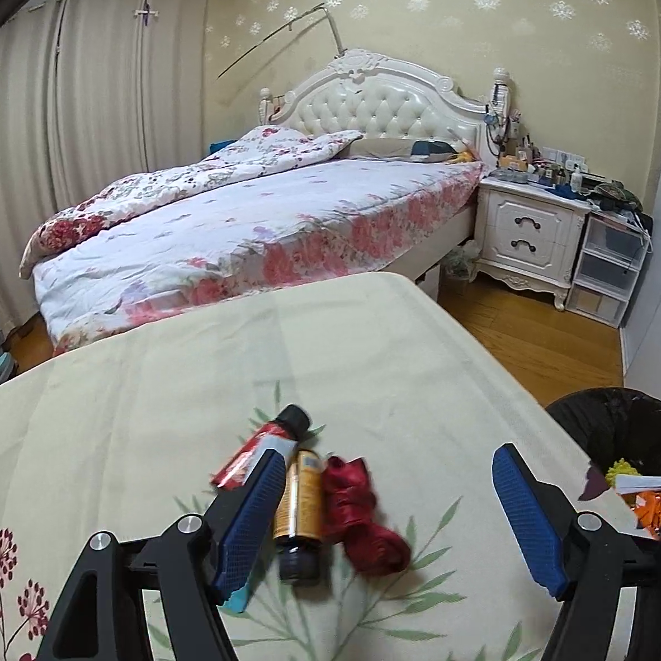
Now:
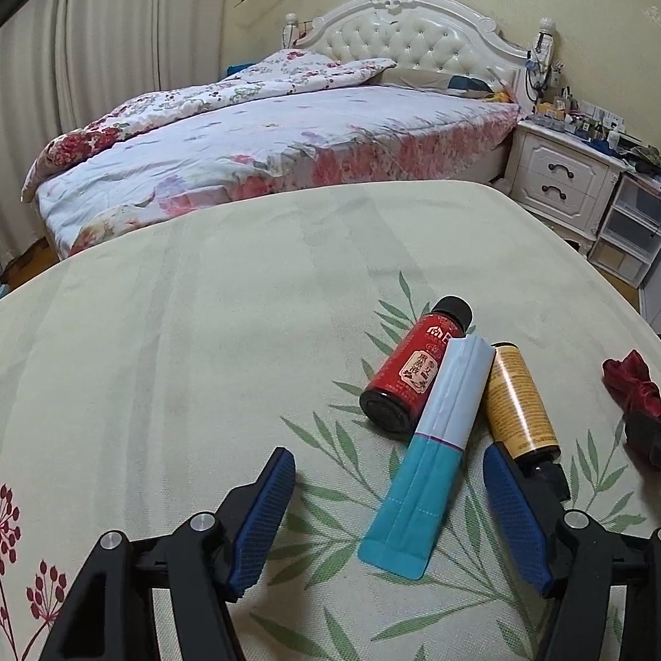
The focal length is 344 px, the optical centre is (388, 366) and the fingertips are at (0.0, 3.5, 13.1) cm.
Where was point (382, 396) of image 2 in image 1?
[220, 488]
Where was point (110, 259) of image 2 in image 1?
[81, 365]
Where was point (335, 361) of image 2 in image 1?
[212, 459]
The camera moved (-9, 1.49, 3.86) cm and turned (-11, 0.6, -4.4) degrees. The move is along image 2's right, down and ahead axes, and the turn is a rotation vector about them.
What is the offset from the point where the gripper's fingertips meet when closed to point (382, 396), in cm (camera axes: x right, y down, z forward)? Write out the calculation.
In image 1: (220, 488)
Lens distortion: too large to triangulate
Depth by eye ≈ 12.2 cm
Right of the camera = (x - centre x) × depth / focal length = (382 - 388) × 12.2 / 344 = -0.2 cm
Down from the camera = (y - centre y) × depth / focal length = (396 - 366) × 12.2 / 344 = 1.1 cm
Offset = (right, down, depth) - fingertips = (-0.2, 1.1, 12.2) - (0.0, 3.5, 13.1) = (-0.2, -2.4, -0.9) cm
Would the fingertips close on that exact spot? no
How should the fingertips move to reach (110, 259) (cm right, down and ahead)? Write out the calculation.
In image 1: (81, 365)
Lens distortion: too large to triangulate
Depth by eye ≈ 20.0 cm
Right of the camera ≈ -22.6 cm
Down from the camera ≈ -8.7 cm
Offset = (right, down, depth) - fingertips = (-22.6, -8.7, 20.0) - (0.0, 3.5, 13.1) = (-22.6, -12.2, 6.9) cm
Would the fingertips close on that exact spot? no
